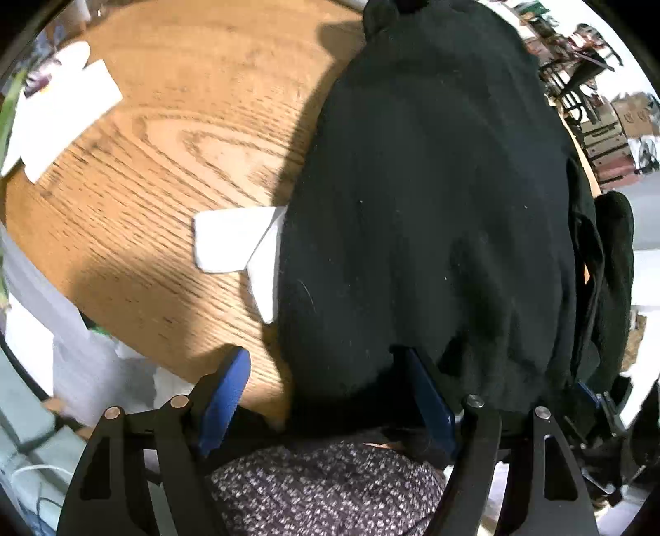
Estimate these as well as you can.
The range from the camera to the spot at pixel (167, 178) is 96 millimeters.
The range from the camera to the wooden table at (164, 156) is 96 millimeters.
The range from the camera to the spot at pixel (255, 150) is 107 millimeters.
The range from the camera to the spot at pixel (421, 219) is 108 millimeters.
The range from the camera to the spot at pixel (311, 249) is 107 millimeters.
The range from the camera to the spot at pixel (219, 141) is 102 millimeters.
